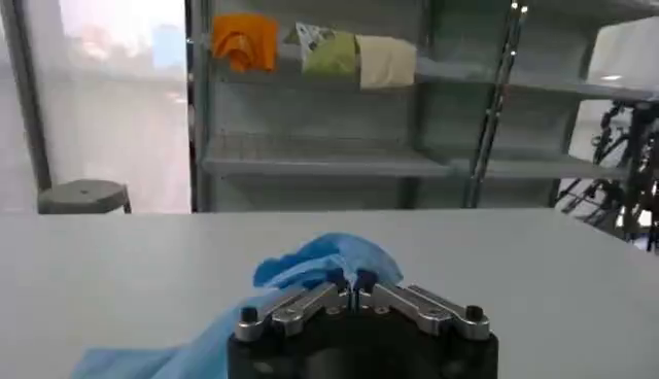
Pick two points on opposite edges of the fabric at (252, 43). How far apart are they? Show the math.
Physical size ≈ 18.1 cm
Opposite edges: (211, 43), (276, 43)
Size in pixels = 276 - 211 = 65 px
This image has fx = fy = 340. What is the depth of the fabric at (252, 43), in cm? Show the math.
Distance from the camera = focal length × physical size / size in pixels = 340 × 18.1 / 65 = 94.7 cm
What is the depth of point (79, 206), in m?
1.226
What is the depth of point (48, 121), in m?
1.417
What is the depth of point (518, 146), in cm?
181.5
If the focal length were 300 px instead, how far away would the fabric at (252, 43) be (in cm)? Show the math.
Distance from the camera = focal length × physical size / size in pixels = 300 × 18.1 / 65 = 83.5 cm
